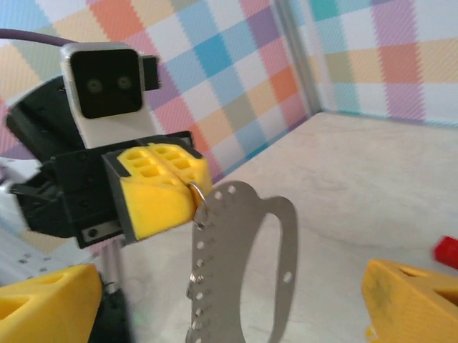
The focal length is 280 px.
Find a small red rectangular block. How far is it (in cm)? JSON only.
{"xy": [446, 250], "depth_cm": 35.0}
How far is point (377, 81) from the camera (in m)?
0.68
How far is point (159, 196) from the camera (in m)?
0.14
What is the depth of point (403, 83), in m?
0.63
